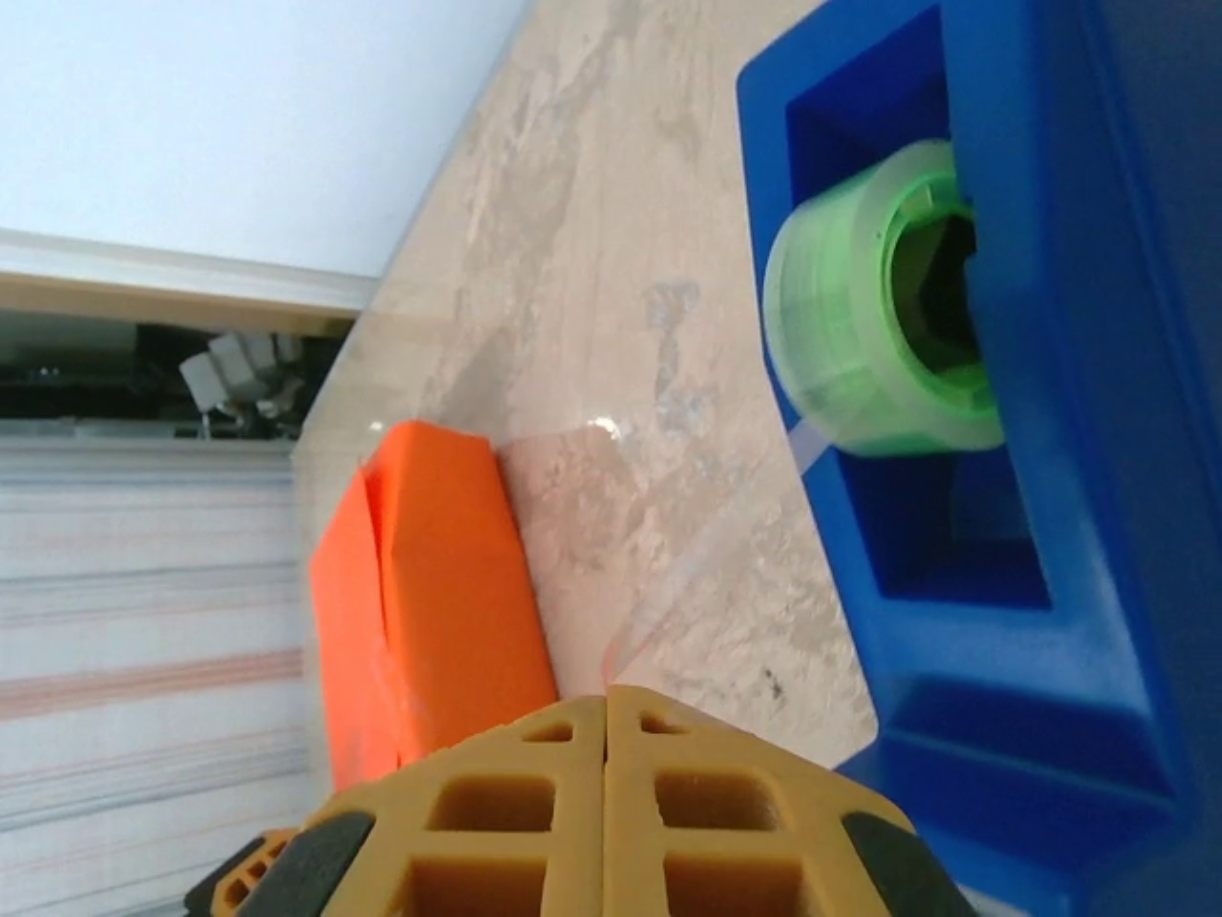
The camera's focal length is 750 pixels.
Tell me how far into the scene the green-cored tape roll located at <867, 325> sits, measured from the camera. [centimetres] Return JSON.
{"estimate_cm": 10.3}
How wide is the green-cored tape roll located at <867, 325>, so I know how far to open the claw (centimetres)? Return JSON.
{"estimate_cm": 2.8}
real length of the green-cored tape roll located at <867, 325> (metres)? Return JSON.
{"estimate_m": 0.041}
